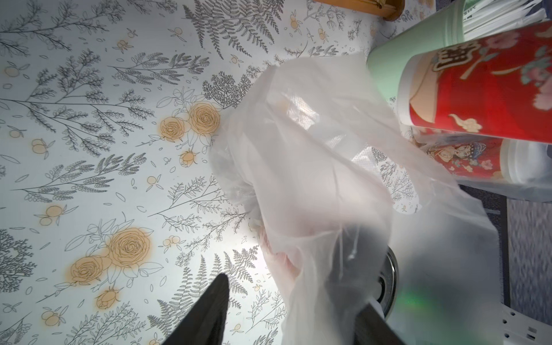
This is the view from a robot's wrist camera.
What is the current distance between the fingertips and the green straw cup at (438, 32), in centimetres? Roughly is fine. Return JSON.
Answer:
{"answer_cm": 40}
